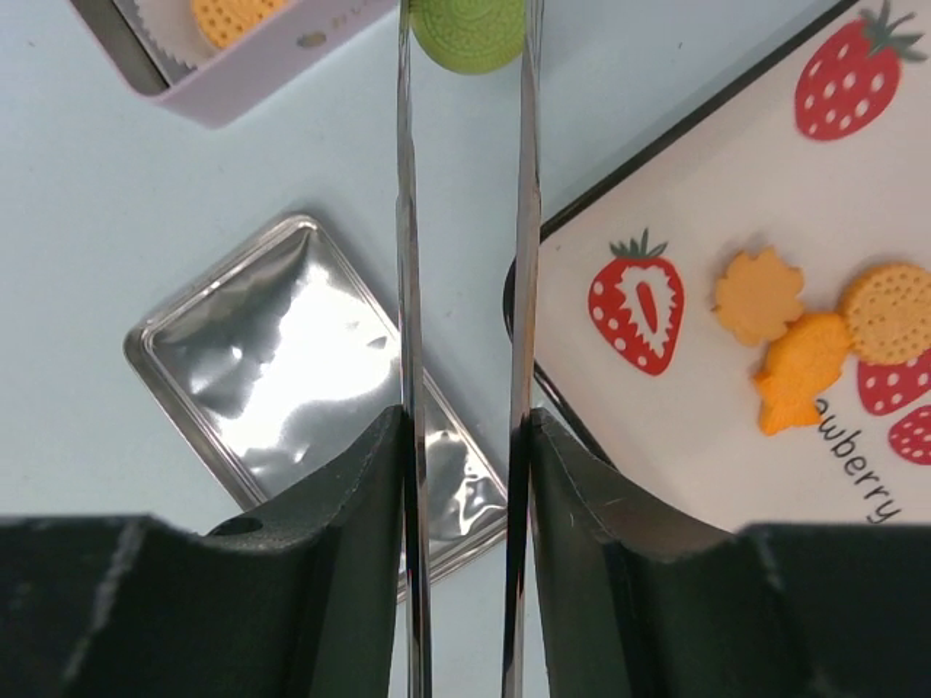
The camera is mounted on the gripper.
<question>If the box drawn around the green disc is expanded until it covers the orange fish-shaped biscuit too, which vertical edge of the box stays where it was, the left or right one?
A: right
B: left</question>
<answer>B</answer>
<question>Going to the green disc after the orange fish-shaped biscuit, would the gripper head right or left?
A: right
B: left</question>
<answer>B</answer>
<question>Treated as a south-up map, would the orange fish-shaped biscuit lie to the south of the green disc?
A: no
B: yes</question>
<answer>A</answer>
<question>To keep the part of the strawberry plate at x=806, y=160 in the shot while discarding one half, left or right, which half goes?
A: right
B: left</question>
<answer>B</answer>
